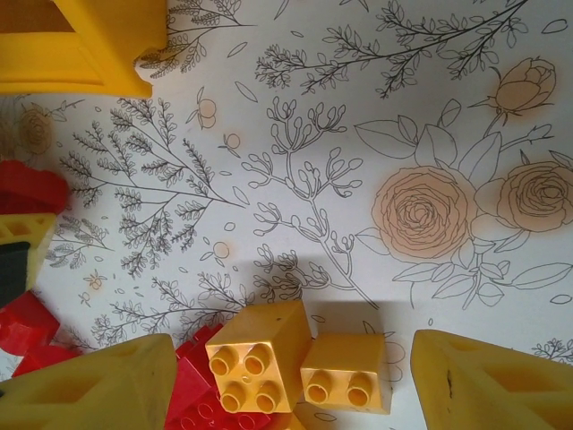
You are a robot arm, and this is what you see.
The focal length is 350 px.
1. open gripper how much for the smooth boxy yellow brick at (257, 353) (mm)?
Around 41 mm.
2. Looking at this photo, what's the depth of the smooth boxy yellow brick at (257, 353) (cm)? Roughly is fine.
Around 13 cm.
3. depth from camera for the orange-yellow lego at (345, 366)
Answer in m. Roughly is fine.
Around 0.14 m.
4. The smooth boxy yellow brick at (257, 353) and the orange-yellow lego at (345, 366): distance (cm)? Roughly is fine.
Around 4 cm.
